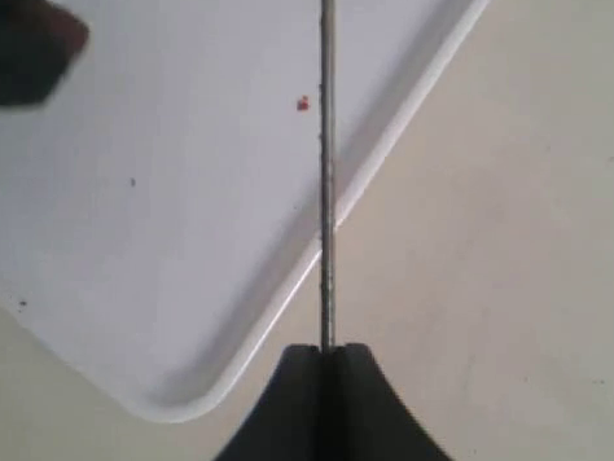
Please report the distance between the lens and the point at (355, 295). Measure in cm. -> 25.6
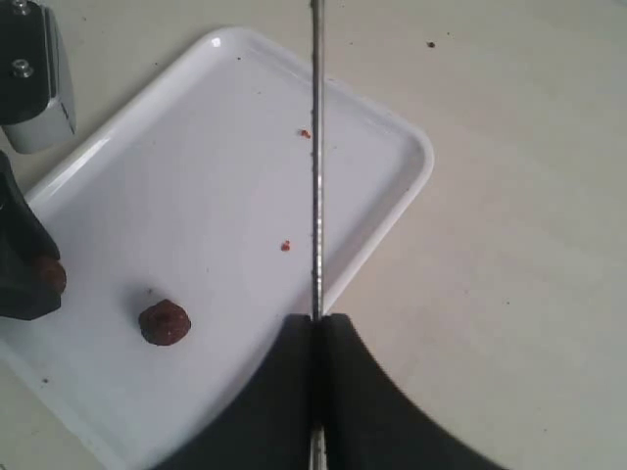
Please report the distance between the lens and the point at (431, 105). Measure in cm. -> 32.5
